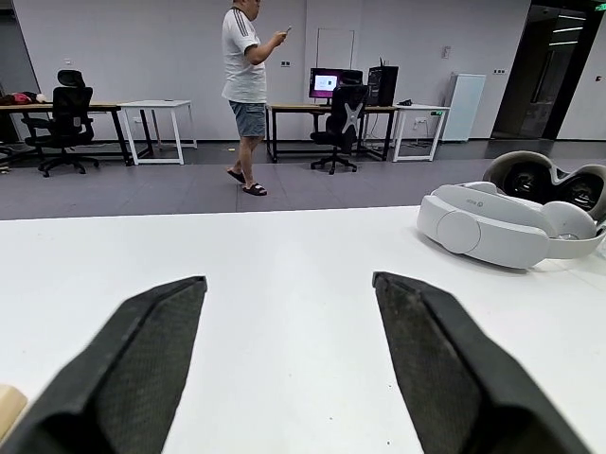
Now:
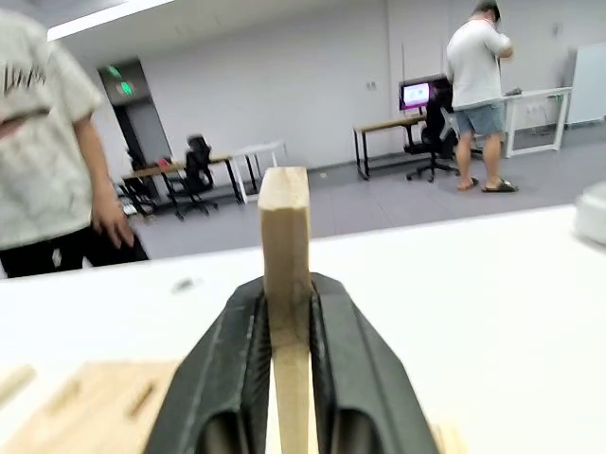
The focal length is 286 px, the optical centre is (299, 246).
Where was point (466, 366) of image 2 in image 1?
[269, 375]
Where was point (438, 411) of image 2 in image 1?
[212, 443]
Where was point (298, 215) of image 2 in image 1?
moved
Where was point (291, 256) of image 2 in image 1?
moved
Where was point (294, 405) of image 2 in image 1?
out of view
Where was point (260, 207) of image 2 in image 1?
moved
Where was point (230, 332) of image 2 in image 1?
on the gripper
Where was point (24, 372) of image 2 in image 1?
out of view
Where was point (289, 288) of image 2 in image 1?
moved
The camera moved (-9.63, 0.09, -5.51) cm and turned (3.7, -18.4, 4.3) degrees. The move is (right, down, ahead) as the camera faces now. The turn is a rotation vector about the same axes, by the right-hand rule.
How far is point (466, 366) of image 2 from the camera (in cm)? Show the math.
Match in image 1: (269, 375)
Lens distortion: small
With the camera's turn undone = (269, 375) rotated by (-3.7, 18.4, -4.3) degrees = (374, 400)
Shift in x = 374 - 466 = -92 px
Pixels from centre = 374 - 299 = 75 px
Depth = (focal length × move right - pixels from centre × move ahead) / shift = (286 × (-9.63) - 75 × (-5.51)) / (-92) = (-2754.18 - (-413.25)) / (-92) = -2340.93 / (-92) = 25.4 cm
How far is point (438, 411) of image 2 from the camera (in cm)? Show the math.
Match in image 1: (212, 443)
Lens distortion: small
With the camera's turn undone = (212, 443) rotated by (-3.7, 18.4, -4.3) degrees = (320, 466)
Shift in x = 320 - 438 = -118 px
Pixels from centre = 320 - 299 = 21 px
Depth = (focal length × move right - pixels from centre × move ahead) / shift = (286 × (-9.63) - 21 × (-5.51)) / (-118) = (-2754.18 - (-115.71)) / (-118) = -2638.47 / (-118) = 22.4 cm
